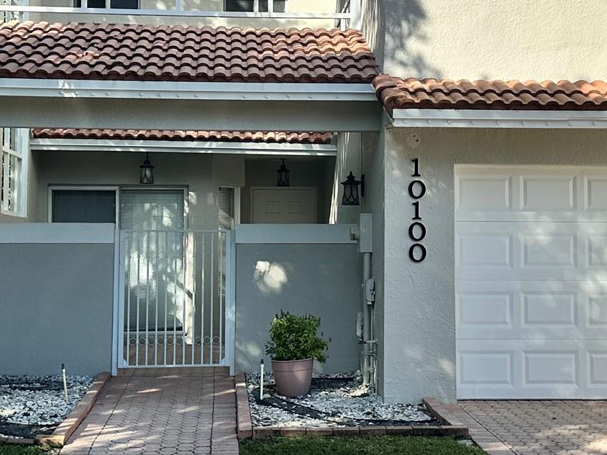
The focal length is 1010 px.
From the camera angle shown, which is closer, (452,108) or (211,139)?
(452,108)

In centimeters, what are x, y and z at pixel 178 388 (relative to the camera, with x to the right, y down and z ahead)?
(-151, 194, 1233)

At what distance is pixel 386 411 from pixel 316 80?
3689mm

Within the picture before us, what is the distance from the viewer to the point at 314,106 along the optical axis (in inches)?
463

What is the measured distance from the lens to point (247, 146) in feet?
54.0

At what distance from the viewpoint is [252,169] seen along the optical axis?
18503 millimetres

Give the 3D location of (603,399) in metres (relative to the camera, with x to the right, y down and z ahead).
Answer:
(3.36, 1.92, 11.31)

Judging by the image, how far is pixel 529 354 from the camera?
11246mm

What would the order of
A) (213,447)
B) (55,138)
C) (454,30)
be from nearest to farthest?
(213,447)
(454,30)
(55,138)

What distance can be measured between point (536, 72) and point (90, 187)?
9.13 m

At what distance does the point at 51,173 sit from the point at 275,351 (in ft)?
24.0

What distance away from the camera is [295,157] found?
709 inches

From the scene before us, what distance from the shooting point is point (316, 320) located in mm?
12024

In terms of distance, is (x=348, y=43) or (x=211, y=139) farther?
(x=211, y=139)

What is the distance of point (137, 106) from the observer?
38.3 feet

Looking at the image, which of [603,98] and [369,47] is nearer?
[603,98]

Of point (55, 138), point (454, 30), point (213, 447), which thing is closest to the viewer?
point (213, 447)

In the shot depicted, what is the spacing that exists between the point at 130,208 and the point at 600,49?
945 cm

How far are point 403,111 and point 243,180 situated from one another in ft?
25.7

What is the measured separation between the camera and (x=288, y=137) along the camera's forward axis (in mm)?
16463

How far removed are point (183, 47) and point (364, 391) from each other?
466 cm

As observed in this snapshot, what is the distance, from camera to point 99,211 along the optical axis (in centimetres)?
1775

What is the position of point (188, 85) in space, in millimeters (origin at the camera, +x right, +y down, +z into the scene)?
(-1288, -1592, 11244)
